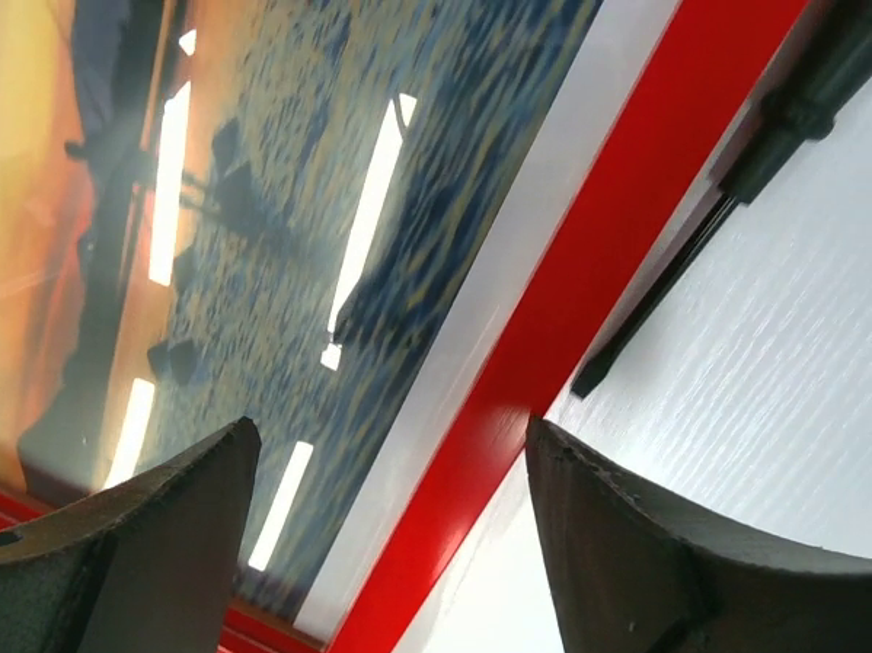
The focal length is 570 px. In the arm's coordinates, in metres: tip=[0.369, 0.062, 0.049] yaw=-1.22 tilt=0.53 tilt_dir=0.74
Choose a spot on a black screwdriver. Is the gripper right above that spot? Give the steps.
Black screwdriver: at (799, 109)
Where the gripper would land: (415, 379)
Error right in the image ≈ 0.084 m
Error up in the image ≈ 0.079 m
Image right, in the arm's axes = (cos(yaw), sin(yaw)) = (cos(-1.22), sin(-1.22)) = (0.344, -0.939)
Image up, in the arm's axes = (-sin(yaw), cos(yaw)) = (0.939, 0.344)
Move = error right × image right + error up × image up = 0.084 × (0.344, -0.939) + 0.079 × (0.939, 0.344) = (0.103, -0.052) m
Target = tip + move = (0.369, 0.062) + (0.103, -0.052) = (0.472, 0.010) m
Distance to move = √(0.103² + (-0.052)²) = 0.115 m
Lined up (within 0.02 m)? 0.115 ≥ 0.02, so no
